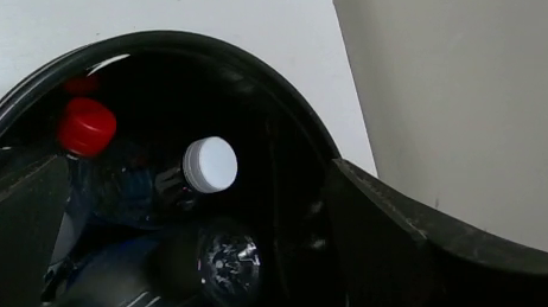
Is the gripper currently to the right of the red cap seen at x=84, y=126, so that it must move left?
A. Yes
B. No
A.
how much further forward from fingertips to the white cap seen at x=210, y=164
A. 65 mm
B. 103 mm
A.
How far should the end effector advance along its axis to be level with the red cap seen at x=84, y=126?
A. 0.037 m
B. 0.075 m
B.
